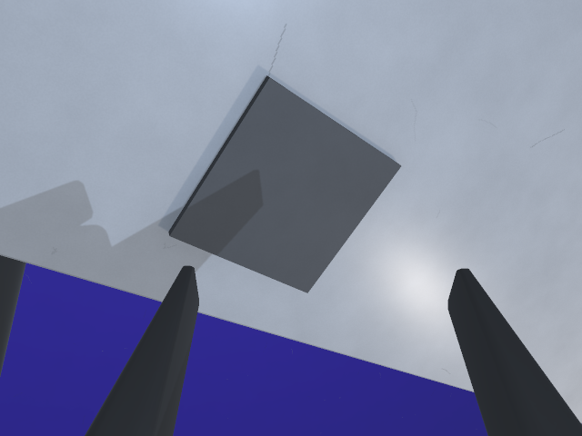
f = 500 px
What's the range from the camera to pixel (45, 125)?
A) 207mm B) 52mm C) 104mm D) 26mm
A
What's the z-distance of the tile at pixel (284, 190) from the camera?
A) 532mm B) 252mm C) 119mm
B
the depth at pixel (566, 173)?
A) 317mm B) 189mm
A
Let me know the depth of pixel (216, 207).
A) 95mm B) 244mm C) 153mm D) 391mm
B
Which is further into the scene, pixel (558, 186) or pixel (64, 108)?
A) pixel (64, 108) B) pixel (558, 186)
B
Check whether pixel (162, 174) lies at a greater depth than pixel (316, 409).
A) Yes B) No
B
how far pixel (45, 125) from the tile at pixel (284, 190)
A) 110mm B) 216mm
A
